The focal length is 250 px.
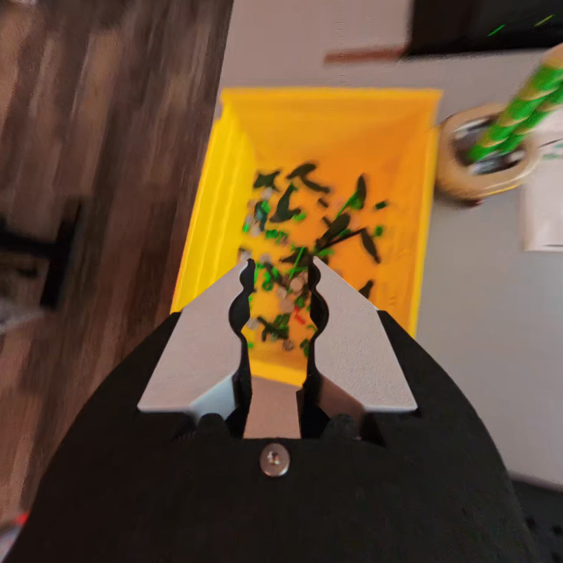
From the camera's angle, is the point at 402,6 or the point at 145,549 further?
the point at 402,6

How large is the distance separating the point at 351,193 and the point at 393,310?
0.560ft

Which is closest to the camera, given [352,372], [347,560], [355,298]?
[347,560]

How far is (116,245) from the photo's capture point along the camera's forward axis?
4.048 ft

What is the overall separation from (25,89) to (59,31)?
1.329 feet

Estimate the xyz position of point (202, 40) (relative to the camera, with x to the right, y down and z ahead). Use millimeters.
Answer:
(-405, -1245, 1320)

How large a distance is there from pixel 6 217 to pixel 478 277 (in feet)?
6.791

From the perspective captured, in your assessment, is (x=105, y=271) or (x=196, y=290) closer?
(x=196, y=290)

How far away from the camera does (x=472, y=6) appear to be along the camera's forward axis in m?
0.298

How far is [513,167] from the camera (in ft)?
0.821

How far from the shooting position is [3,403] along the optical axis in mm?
1226

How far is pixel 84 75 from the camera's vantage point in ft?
4.720

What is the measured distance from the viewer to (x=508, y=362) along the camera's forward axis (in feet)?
0.896

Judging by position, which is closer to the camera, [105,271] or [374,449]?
[374,449]

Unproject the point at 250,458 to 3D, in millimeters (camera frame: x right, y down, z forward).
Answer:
(-6, 35, 50)

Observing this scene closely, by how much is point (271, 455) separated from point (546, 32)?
551 mm

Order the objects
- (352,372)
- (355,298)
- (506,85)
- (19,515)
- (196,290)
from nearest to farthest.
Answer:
(352,372), (355,298), (196,290), (506,85), (19,515)

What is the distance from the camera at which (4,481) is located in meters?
1.165

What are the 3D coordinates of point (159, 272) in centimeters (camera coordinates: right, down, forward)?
(-56.1, -3.9, 117.0)

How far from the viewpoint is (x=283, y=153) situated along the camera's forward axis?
13.30 inches

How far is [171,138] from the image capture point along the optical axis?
1.266 m

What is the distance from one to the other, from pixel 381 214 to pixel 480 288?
0.141 m

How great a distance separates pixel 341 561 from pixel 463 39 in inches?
20.27
